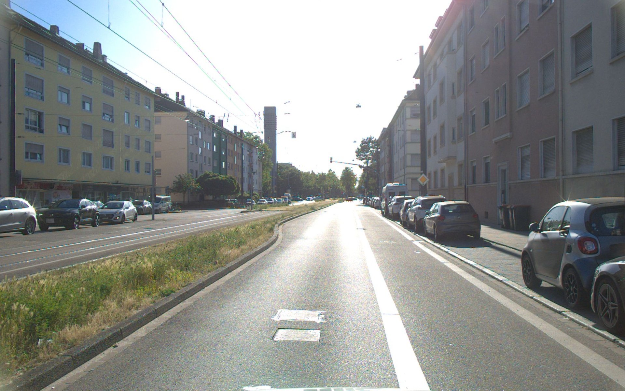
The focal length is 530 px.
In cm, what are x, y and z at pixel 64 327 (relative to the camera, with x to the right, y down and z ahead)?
(-261, 132, 542)

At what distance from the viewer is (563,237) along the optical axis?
8.13 m

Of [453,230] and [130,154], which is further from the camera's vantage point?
[130,154]

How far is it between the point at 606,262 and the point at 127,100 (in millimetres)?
65225

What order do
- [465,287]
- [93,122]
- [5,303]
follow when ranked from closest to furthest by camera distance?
[5,303], [465,287], [93,122]

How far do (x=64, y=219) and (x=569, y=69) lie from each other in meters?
24.3

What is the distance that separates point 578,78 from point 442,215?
6.47 meters

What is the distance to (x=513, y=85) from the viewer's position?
81.3 ft

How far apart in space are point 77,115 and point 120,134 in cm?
974

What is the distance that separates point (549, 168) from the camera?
2090 cm

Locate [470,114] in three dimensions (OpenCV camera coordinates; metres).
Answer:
(9.86, -4.80, 33.89)

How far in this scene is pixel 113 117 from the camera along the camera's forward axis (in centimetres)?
6090

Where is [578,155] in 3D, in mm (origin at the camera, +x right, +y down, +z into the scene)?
(8991, -1204, 18117)

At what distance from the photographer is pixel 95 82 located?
186 feet

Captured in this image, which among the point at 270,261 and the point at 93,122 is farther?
the point at 93,122

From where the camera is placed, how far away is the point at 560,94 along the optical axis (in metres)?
19.1

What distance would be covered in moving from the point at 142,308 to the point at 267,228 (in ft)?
47.0

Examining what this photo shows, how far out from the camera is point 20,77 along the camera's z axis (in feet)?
143

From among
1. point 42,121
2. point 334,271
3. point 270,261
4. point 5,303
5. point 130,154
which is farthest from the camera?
point 130,154

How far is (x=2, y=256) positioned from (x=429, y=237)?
50.2 ft

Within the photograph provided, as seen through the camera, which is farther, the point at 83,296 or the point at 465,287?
the point at 465,287

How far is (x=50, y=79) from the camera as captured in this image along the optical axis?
48.1 metres

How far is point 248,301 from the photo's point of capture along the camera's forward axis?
7.80 meters
